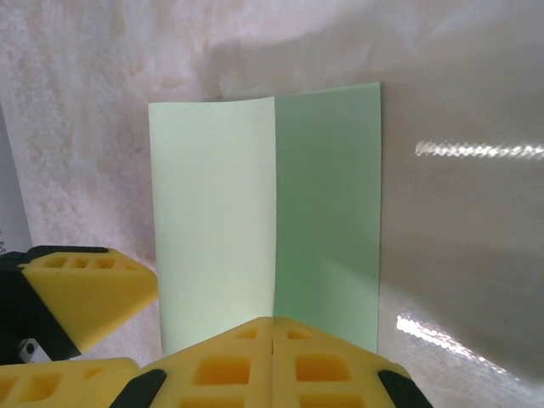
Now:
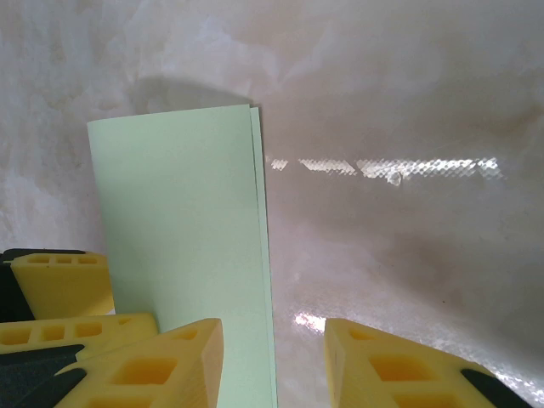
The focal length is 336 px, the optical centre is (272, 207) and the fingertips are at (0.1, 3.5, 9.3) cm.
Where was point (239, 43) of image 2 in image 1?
out of view
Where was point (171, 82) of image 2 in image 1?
[251, 49]
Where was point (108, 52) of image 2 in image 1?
[172, 17]
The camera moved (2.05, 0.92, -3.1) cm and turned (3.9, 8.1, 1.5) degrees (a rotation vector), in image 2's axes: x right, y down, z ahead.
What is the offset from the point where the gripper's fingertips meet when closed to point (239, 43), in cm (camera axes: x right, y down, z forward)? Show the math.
In image 1: out of view, so can't triangulate
Depth by eye ≈ 12.7 cm
Right of the camera = (x − centre x) × depth ÷ focal length = (239 − 272) × 12.7 ÷ 336 = -1.2 cm
Down from the camera = (y − centre y) × depth ÷ focal length = (43 − 207) × 12.7 ÷ 336 = -6.2 cm
From the fingertips = (right, down, depth) − fingertips = (-1.2, -6.2, 12.7) − (0.1, 3.5, 9.3) = (-1.3, -9.7, 3.4) cm
If I closed now, would that point be between the fingertips? no
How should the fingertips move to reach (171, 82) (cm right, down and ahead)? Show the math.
In image 1: (251, 49)
Lens distortion: small
Corrected for the turn = (251, 49) rotated by (-3.9, -8.1, -1.5) degrees = (200, 75)
Shift in x = 200 − 171 = 29 px
Pixels from centre = 200 − 272 = -72 px
Depth = (focal length × move right − pixels from centre × move ahead) ÷ shift = (336 × 2.05 − (-72) × (-3.1)) ÷ 29 = (688.8 − 223.2) ÷ 29 = 465.6 ÷ 29 = 16.1 cm
Right of the camera = (x − centre x) × depth ÷ focal length = (171 − 272) × 16.1 ÷ 336 = -4.8 cm
Down from the camera = (y − centre y) × depth ÷ focal length = (82 − 207) × 16.1 ÷ 336 = -6.0 cm
From the fingertips = (right, down, depth) − fingertips = (-4.8, -6.0, 16.1) − (0.1, 3.5, 9.3) = (-4.9, -9.5, 6.8) cm
If I closed now, would that point be between the fingertips? no
